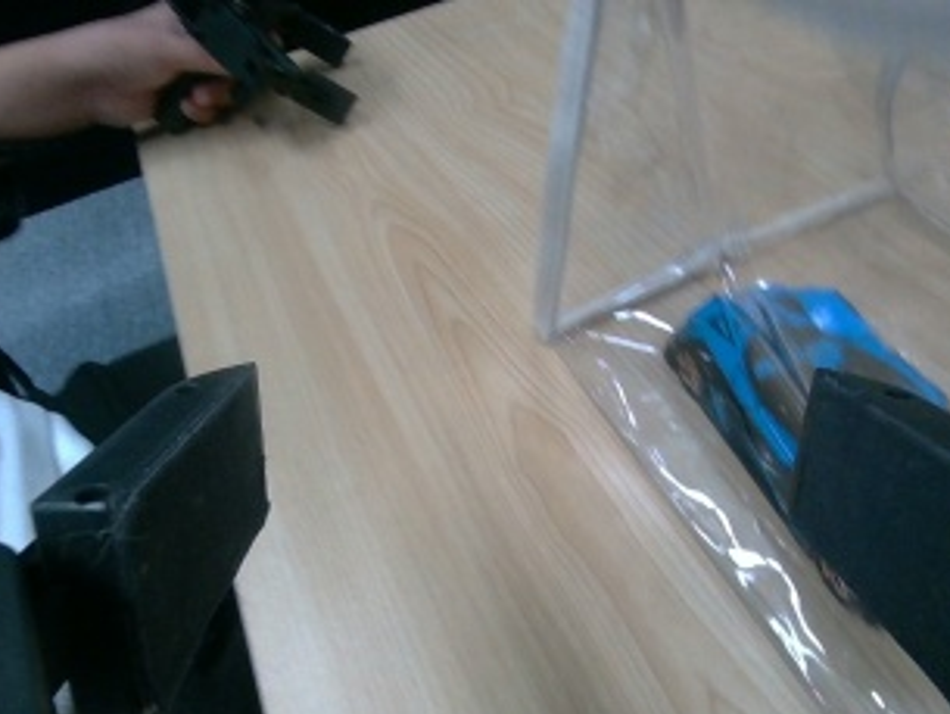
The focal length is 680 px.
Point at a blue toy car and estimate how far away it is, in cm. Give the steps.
Pixel: (764, 335)
Endpoints: (723, 432), (865, 325)
Apparent size = sqrt((865 - 723)**2 + (432 - 325)**2) = 178 px
Actual size ~ 6.7 cm
Depth = focal length * actual size / apparent size = 680 * 6.7 / 178 = 25.6 cm
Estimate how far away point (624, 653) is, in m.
0.213
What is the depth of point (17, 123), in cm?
43.8
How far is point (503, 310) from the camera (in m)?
0.325
